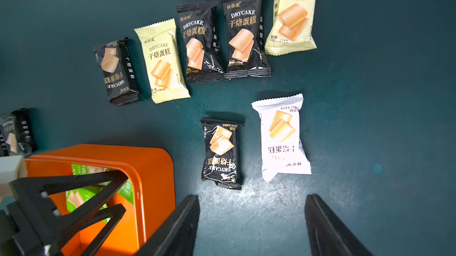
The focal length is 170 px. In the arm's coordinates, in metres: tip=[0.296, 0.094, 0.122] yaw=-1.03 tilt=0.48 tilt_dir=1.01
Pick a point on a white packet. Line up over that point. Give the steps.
White packet: at (283, 137)
Where the gripper would land: (265, 155)
Gap right in the picture ≈ 0.020 m
Gap up in the picture ≈ 0.020 m
Picture right, in the arm's axes = (cos(yaw), sin(yaw)) = (cos(-1.03), sin(-1.03)) = (0.515, -0.857)
Picture up, in the arm's axes = (-sin(yaw), cos(yaw)) = (0.857, 0.515)
Move = gap right × picture right + gap up × picture up = 0.020 × (0.515, -0.857) + 0.020 × (0.857, 0.515) = (0.027, -0.007) m
Target = tip + move = (0.296, 0.094) + (0.027, -0.007) = (0.323, 0.087) m
Distance to move = √(0.027² + (-0.007)²) = 0.028 m
Lined up before moving (within 0.02 m)? 0.028 ≥ 0.02, so no
